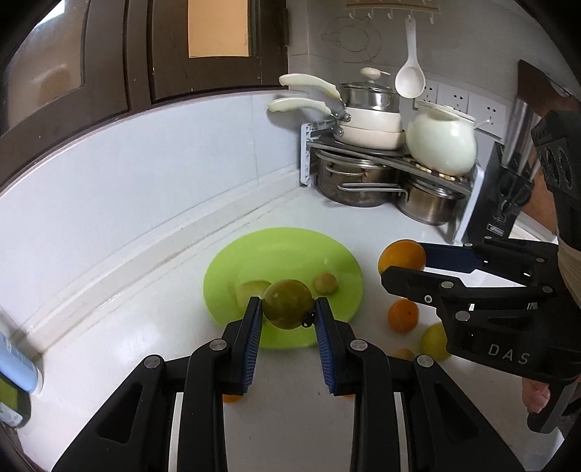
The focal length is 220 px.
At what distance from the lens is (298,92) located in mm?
445

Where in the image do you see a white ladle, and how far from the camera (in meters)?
(409, 78), 0.323 meters

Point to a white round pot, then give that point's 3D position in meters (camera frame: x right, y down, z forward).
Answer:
(441,142), at (0.266, -0.181, 0.290)

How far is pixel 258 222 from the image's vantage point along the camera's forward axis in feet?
1.450

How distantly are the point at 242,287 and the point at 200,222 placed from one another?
0.195 meters

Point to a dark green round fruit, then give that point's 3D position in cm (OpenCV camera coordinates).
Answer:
(288, 303), at (0.0, 2.9, 11.0)

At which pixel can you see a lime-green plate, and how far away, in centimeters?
(290,250), 36.2 centimeters

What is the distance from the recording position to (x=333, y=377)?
0.224 feet

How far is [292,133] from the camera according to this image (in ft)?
1.594

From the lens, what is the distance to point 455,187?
0.311 m

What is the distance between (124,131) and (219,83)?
0.232 metres

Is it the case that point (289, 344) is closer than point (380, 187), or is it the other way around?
point (289, 344)

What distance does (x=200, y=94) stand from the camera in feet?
1.093

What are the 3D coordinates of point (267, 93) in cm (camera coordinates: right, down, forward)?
(-4.3, -32.0, 38.5)

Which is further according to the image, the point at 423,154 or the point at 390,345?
the point at 423,154

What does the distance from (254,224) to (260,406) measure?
32.6 centimetres

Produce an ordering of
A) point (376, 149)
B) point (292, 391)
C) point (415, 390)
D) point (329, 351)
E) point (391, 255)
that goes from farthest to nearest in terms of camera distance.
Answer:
point (376, 149) → point (292, 391) → point (391, 255) → point (329, 351) → point (415, 390)

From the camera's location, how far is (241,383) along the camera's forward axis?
0.210 feet

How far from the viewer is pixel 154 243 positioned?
0.325 metres

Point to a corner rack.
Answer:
(384, 153)

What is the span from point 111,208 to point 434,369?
38.4 centimetres

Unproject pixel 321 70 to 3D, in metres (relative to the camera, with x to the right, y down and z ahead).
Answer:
(0.086, -0.446, 0.432)

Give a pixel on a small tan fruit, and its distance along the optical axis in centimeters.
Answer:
(325, 283), 28.1 centimeters
